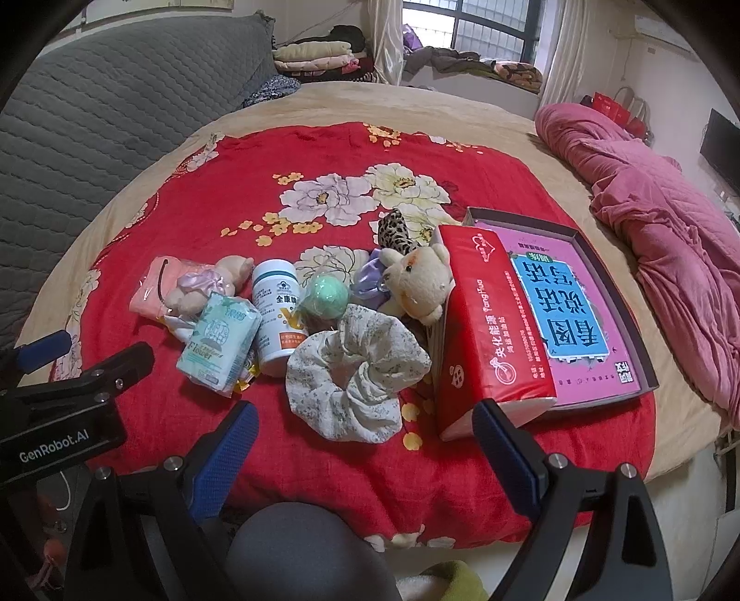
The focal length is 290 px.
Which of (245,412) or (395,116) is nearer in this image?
(245,412)

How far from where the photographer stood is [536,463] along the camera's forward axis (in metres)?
0.07

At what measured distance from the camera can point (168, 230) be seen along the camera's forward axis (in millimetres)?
365

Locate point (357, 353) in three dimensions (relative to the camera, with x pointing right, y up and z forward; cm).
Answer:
(-0.6, -2.0, 18.3)

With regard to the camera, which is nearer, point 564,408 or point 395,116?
point 564,408

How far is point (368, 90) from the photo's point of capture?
109.2 centimetres

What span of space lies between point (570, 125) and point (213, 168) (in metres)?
1.13

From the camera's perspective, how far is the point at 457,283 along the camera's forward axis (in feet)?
0.70

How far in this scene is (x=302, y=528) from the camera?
0.16 metres

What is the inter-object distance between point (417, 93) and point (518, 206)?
1209 millimetres

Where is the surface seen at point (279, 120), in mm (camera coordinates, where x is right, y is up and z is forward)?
(-283, 649, 709)

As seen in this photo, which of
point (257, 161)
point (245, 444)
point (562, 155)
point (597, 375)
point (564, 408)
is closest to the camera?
point (245, 444)

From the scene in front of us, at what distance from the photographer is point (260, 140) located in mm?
551

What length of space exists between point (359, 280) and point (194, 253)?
0.25 m

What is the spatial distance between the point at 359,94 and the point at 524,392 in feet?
4.64

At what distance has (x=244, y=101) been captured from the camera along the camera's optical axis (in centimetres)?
96.8

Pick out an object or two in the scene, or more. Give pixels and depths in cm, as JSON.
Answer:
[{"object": "floral scrunchie", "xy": [355, 375], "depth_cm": 18.1}, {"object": "white bottle", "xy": [277, 314], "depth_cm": 23.8}, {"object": "red tissue pack", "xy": [485, 333], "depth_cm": 18.6}, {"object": "red cloth", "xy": [323, 153], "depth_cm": 51.9}]

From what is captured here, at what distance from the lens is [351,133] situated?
55.0cm
